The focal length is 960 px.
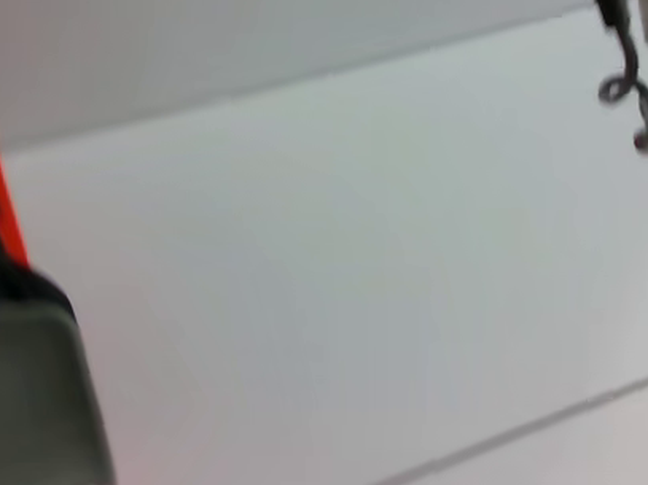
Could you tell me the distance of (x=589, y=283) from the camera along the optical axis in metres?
0.64

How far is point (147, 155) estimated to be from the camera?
2.446 ft

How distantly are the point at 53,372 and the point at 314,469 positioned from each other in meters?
0.26

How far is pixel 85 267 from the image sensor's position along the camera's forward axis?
2.202 feet

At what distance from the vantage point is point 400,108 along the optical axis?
0.78 m

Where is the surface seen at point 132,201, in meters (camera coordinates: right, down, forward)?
(-0.141, -0.031, 0.713)

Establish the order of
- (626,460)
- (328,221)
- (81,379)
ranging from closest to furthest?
1. (81,379)
2. (626,460)
3. (328,221)

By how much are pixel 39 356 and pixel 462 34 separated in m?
0.57

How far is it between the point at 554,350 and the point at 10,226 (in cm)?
34.5

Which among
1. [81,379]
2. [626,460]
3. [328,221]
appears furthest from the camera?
[328,221]

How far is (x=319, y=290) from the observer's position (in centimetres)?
65.7

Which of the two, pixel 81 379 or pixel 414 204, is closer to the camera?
pixel 81 379

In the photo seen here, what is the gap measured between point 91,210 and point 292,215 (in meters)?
0.15

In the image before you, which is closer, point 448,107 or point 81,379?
point 81,379

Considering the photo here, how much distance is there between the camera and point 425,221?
695 mm

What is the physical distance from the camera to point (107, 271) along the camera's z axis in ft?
2.20

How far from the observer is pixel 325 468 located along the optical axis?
1.853 feet

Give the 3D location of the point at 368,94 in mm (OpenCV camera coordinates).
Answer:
(37, -122, 789)

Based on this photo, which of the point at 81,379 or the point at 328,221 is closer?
the point at 81,379

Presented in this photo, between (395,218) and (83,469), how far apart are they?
38.0 cm

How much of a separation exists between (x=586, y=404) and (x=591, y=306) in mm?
78

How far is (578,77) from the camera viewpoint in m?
0.79

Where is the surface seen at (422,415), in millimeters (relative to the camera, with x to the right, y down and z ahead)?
(60, 104, 586)
